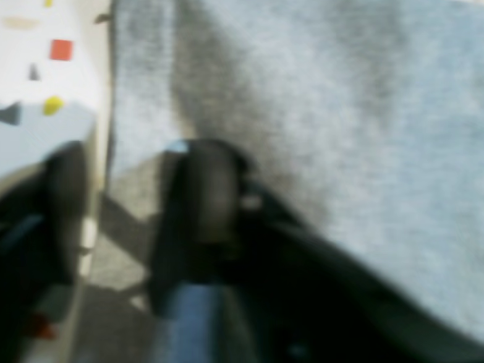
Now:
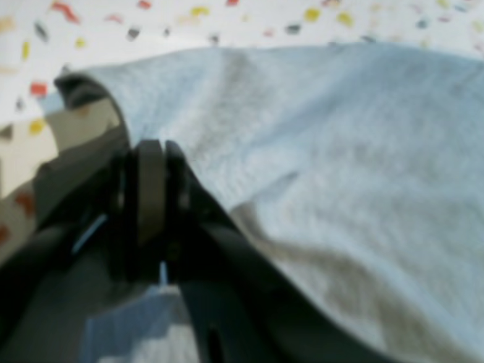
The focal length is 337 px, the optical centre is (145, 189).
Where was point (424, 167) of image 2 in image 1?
out of view
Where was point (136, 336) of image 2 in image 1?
out of view
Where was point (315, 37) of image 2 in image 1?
out of view
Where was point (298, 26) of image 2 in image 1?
out of view
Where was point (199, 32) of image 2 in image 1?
out of view
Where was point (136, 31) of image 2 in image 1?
out of view
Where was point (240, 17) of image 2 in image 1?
out of view
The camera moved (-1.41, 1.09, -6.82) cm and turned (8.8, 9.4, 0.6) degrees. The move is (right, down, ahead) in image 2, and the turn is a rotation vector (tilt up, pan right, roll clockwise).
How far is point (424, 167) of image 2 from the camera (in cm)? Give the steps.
In image 1: out of view, so can't triangulate
Depth ≈ 19.1 cm
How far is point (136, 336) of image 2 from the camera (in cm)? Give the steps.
In image 1: out of view, so can't triangulate
Depth ≈ 14.3 cm
